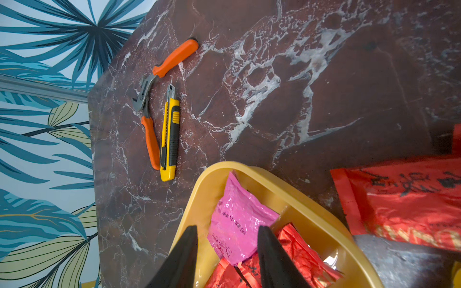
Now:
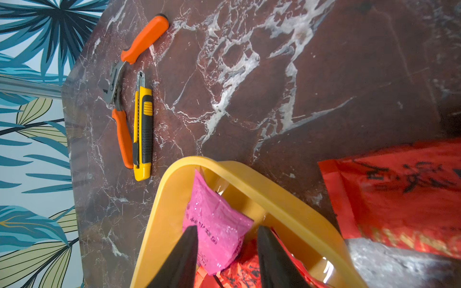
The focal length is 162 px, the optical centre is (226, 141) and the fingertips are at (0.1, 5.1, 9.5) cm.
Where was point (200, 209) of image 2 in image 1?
[232, 205]
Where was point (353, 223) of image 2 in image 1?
[359, 221]
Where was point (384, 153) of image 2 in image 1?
[385, 164]
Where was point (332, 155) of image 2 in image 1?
[342, 164]
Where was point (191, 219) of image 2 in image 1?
[223, 213]
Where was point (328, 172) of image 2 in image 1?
[338, 178]
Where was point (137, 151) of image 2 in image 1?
[165, 154]
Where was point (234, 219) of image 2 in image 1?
[261, 213]
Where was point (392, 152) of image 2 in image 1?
[392, 164]
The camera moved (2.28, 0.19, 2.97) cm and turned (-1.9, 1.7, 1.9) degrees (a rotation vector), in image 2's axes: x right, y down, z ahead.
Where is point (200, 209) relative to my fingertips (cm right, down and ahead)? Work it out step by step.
In image 1: (232, 205)
Lens distortion: small
With the camera's turn undone = (232, 205) rotated by (1.9, -1.7, -1.9) degrees = (229, 199)
Parallax in x = 229 - 200 = 29 px
Pixels from centre = 229 - 226 = 3 px
Depth = (focal length * move right - pixels from centre * move ahead) / parallax = (162 * 2.28 - 3 * 2.97) / 29 = (369.36 - 8.91) / 29 = 360.45 / 29 = 12.4 cm
Right of the camera: about -2.0 cm
Down from the camera: about 4.9 cm
Offset = (right, down, depth) - fingertips = (-2.0, 4.9, 12.4) - (0.1, 5.1, 9.5) = (-2.1, -0.2, 2.9) cm
Between the fingers? no
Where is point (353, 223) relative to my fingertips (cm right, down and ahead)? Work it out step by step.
In image 1: (359, 221)
Lens distortion: small
With the camera's turn undone = (359, 221) rotated by (1.9, -1.7, -1.9) degrees = (352, 208)
Parallax in y = 208 - 223 = -15 px
Pixels from centre = 208 - 141 = 67 px
Depth = (focal length * move down - pixels from centre * move ahead) / parallax = (162 * 0.19 - 67 * 2.97) / (-15) = (30.78 - 198.99) / (-15) = -168.21 / (-15) = 11.2 cm
Right of the camera: about 8.8 cm
Down from the camera: about 5.3 cm
Offset = (right, down, depth) - fingertips = (8.8, 5.3, 11.2) - (0.1, 5.1, 9.5) = (8.7, 0.2, 1.7) cm
Between the fingers? no
